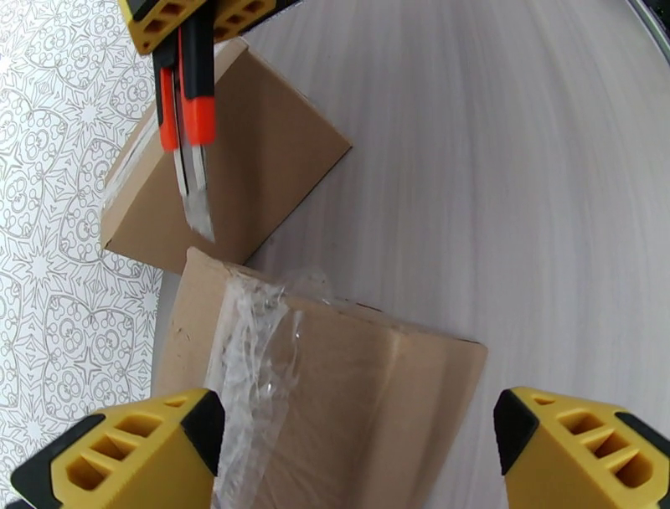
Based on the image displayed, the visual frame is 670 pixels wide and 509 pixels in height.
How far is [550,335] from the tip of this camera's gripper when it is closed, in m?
0.184

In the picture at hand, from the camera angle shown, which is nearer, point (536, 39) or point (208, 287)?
point (208, 287)

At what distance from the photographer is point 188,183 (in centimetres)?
14.2

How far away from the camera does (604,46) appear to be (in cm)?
23.8

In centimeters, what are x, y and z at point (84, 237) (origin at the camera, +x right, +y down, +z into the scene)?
(-40.4, -0.8, 39.9)

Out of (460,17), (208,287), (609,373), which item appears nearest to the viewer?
(208,287)

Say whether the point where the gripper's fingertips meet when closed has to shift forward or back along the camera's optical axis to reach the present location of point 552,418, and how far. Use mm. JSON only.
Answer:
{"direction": "back", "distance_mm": 23}

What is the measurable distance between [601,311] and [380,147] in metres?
0.249

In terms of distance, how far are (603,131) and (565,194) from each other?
72 mm

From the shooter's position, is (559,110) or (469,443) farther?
(559,110)

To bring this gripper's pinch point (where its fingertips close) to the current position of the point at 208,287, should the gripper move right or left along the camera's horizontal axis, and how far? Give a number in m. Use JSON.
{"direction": "left", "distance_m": 0.072}

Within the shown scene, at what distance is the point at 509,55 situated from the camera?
11.54 inches

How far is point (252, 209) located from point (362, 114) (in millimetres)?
155

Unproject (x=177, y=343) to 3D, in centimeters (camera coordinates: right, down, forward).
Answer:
(-9.4, 5.3, 16.3)

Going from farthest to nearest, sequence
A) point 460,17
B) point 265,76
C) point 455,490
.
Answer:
point 460,17
point 265,76
point 455,490

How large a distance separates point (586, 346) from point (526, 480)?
0.577ft

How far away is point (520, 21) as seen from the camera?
297 mm

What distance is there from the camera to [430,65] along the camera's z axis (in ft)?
1.116

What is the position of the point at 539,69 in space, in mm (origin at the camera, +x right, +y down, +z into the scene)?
(177, -167, 272)

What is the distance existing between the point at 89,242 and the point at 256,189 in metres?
0.318

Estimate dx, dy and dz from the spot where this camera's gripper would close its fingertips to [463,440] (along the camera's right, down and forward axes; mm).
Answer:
(77, 98, 130)

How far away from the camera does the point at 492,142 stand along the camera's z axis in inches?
10.99

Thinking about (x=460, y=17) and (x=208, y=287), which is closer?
(x=208, y=287)

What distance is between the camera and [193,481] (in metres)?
0.067

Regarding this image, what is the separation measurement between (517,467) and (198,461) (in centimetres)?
8.6

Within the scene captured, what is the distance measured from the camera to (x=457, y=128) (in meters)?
0.301

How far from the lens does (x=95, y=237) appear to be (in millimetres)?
415
